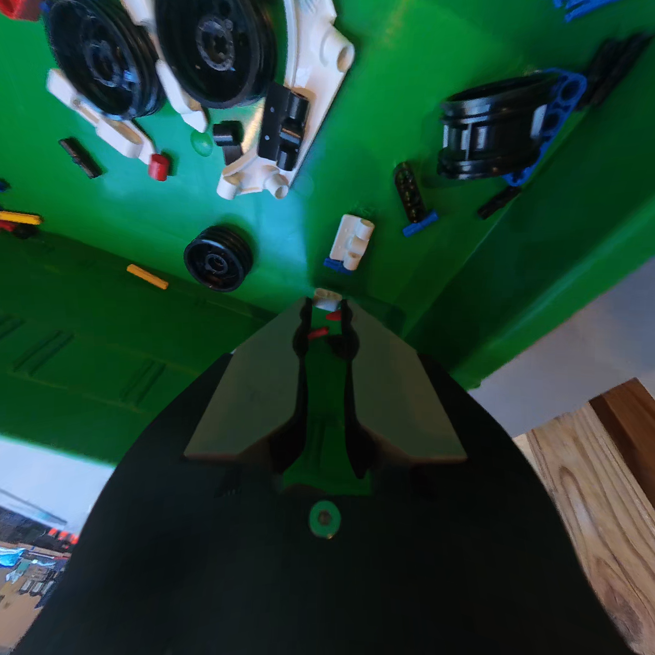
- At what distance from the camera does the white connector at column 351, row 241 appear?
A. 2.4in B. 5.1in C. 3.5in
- B. 5.1in
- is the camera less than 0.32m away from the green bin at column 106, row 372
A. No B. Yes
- B. Yes
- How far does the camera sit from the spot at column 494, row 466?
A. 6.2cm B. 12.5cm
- A. 6.2cm
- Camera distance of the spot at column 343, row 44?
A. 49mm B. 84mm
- B. 84mm
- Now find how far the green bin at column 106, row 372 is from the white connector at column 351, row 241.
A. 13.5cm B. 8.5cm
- A. 13.5cm
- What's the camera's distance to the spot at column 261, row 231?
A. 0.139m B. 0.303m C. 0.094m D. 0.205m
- A. 0.139m
